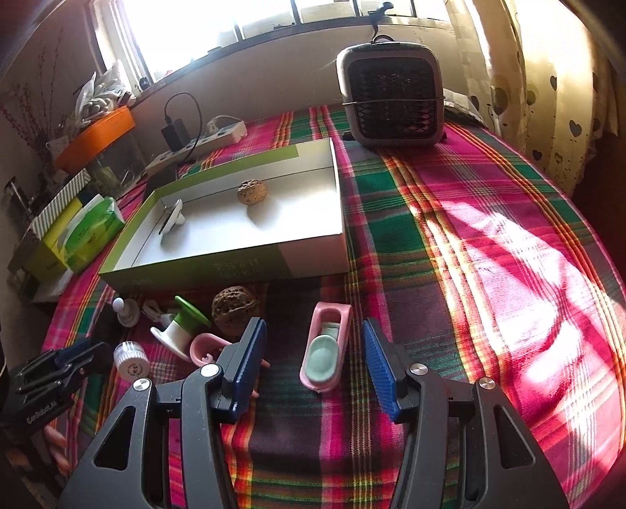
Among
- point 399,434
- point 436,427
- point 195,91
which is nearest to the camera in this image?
point 436,427

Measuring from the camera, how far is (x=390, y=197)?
0.645ft

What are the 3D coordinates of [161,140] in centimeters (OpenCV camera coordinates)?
(-42.3, -34.5, 51.9)

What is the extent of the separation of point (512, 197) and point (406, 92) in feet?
0.499

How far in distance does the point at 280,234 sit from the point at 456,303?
0.139 meters

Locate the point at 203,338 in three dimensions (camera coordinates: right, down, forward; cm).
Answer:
(-6.3, 4.4, 12.7)

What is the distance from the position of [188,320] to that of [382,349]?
0.111 m

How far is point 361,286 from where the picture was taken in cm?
14.6

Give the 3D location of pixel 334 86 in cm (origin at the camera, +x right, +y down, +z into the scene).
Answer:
(5.4, -41.2, 45.2)

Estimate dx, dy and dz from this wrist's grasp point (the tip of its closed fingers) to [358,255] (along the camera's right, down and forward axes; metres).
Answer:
(0.031, -0.042, 0.032)

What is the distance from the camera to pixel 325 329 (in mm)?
127

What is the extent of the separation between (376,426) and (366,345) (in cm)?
4.1

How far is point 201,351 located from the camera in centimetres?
12.5

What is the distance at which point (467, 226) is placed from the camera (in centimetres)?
15.7

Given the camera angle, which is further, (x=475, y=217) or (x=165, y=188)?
(x=165, y=188)

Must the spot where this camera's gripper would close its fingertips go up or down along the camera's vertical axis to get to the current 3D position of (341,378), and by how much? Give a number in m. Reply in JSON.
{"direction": "down", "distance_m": 0.023}

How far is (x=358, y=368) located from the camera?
4.55 inches

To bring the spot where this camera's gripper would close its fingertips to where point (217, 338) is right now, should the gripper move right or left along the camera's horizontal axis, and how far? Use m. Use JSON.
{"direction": "left", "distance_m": 0.055}

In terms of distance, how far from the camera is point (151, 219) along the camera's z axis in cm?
25.8

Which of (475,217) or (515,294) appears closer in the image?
(515,294)

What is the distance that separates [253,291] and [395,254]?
0.100m

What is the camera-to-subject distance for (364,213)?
0.623 feet

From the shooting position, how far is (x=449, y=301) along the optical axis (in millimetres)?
125

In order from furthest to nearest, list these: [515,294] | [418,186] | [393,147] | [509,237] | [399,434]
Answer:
[393,147]
[418,186]
[509,237]
[515,294]
[399,434]

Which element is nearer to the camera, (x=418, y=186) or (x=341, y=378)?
(x=341, y=378)

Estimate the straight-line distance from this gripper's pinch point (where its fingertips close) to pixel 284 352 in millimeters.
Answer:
22

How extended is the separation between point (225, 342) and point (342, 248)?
3.38 inches
